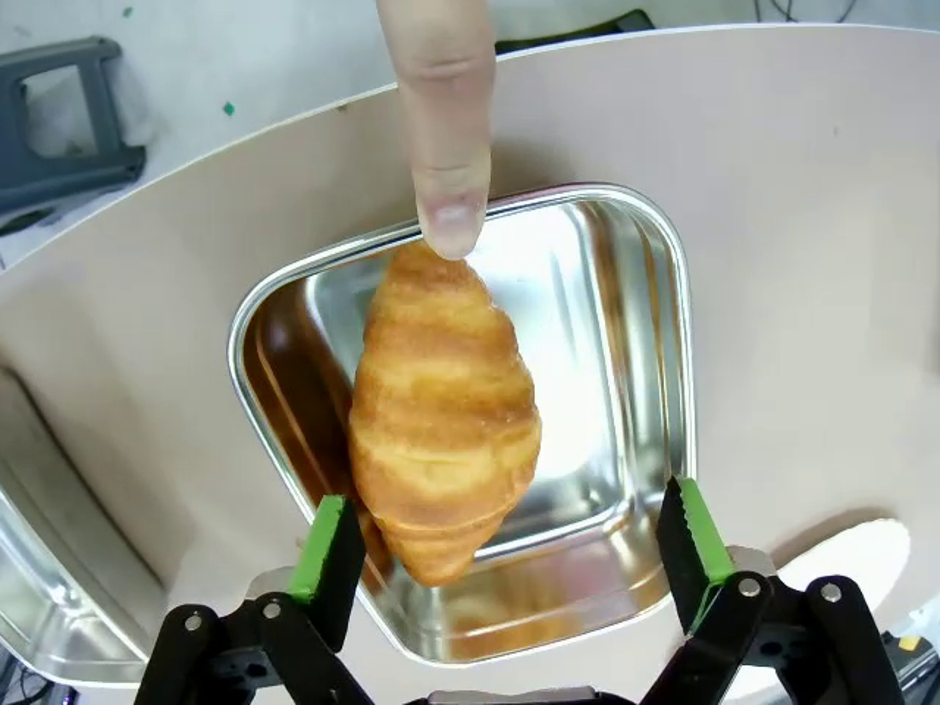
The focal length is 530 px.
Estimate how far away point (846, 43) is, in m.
0.15
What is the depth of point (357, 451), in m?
0.17
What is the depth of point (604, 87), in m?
0.16
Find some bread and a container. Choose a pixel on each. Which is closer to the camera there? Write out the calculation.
Bread: pixel (445, 425), depth ≈ 16.4 cm
Container: pixel (582, 263), depth ≈ 18.5 cm
Depths: 16.4 < 18.5
Answer: bread
